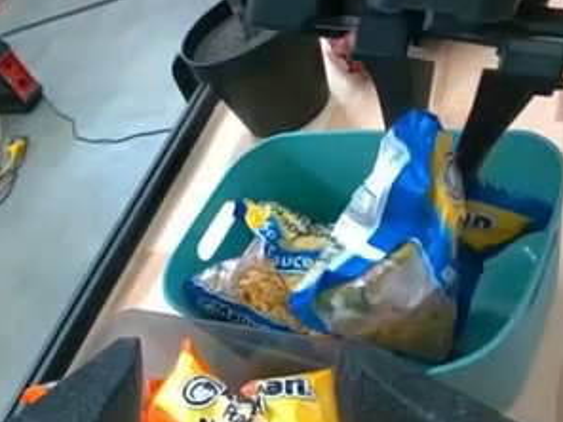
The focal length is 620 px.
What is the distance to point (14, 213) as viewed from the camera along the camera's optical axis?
98.36 inches

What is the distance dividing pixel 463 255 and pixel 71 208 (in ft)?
7.167

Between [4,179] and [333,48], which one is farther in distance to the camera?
[4,179]

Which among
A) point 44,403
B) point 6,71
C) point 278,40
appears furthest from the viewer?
point 6,71

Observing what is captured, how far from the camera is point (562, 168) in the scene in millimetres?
311

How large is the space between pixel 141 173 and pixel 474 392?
6.962 ft

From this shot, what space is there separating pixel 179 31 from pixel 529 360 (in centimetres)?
294.2

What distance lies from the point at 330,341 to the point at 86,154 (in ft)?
8.100

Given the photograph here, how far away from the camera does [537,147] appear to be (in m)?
0.331

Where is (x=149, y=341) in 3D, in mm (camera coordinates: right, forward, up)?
(-77, 346, -75)

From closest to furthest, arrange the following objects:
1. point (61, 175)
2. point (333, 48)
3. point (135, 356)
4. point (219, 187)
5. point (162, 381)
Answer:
point (135, 356), point (162, 381), point (219, 187), point (333, 48), point (61, 175)

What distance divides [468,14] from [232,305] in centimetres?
20.5

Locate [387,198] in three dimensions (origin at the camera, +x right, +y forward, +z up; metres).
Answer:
(0.044, 0.281, 0.005)

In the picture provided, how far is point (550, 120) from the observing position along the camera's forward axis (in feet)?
1.472

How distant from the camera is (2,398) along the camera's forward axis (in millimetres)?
1717

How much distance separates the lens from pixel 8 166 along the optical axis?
9.236 ft

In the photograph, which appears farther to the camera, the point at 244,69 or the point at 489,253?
the point at 244,69

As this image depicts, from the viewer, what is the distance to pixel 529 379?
1.080 feet

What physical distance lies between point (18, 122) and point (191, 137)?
9.449 feet

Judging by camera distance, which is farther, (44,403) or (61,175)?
(61,175)

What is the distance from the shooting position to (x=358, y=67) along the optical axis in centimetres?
58.0

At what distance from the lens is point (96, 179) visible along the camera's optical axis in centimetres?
240.4

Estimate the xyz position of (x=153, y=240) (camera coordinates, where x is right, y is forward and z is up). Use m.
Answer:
(-0.114, 0.534, -0.026)
